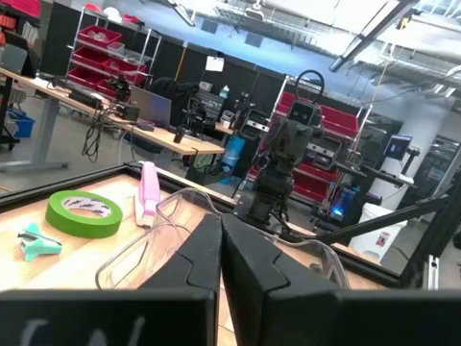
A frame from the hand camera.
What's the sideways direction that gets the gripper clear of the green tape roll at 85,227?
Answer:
right
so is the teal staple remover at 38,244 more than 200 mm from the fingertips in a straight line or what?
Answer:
yep
